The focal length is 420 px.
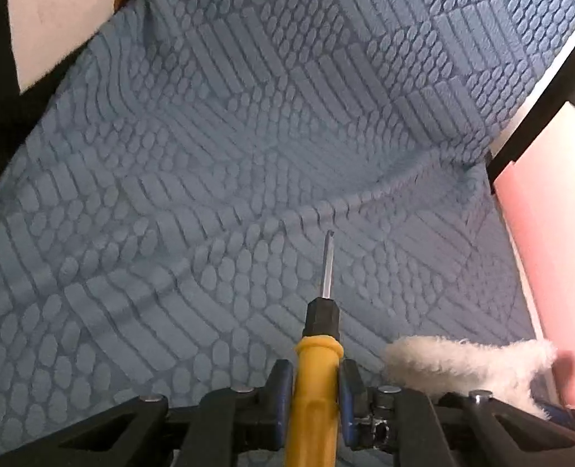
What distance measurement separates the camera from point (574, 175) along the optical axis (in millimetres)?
299

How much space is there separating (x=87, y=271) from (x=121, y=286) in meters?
0.020

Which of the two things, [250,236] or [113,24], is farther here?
[113,24]

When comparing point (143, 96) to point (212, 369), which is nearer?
point (212, 369)

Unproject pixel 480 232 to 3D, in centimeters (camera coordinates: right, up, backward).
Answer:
(16.5, 0.3, -33.5)

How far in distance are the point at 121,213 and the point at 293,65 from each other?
204 millimetres

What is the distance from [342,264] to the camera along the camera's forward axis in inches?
10.19

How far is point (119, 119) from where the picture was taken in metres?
0.272

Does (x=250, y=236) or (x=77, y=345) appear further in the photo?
(x=250, y=236)

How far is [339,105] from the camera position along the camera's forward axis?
362 millimetres

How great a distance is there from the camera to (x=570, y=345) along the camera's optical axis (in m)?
0.257

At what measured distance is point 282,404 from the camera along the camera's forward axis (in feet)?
0.322

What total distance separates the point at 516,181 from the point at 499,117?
0.221 ft

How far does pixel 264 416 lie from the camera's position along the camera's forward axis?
0.091m

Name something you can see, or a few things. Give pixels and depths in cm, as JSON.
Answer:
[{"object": "blue quilted cover", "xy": [261, 157], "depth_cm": 30.0}, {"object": "screwdriver", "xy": [315, 402], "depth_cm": 11.9}]

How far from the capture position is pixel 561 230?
301 mm

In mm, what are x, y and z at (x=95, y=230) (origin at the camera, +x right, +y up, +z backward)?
(-104, 3, -211)

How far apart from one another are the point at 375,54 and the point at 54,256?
0.295 m
